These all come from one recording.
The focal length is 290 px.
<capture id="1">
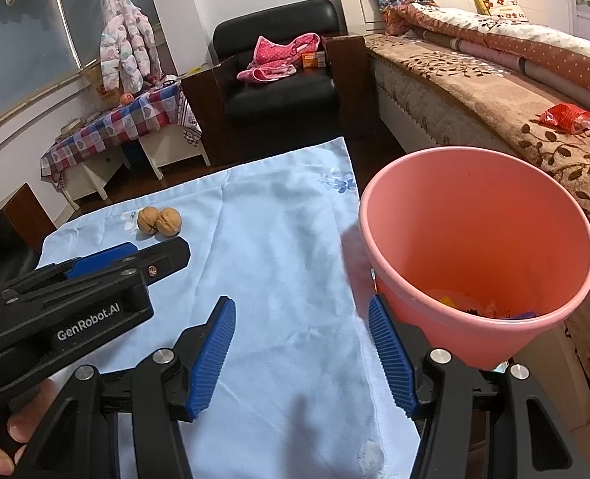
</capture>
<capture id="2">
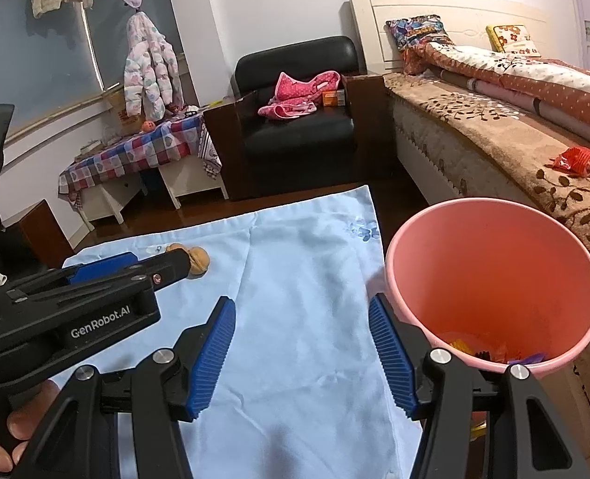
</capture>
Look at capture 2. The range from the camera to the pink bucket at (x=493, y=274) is 29.9 centimetres.
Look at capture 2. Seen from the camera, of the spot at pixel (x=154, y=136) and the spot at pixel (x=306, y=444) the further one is the spot at pixel (x=154, y=136).
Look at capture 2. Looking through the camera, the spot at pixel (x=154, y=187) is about 209.2 centimetres away.
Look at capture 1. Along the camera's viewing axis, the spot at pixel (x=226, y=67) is 131.2 centimetres out.
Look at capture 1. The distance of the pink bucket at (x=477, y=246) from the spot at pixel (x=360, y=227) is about 20.4 centimetres.
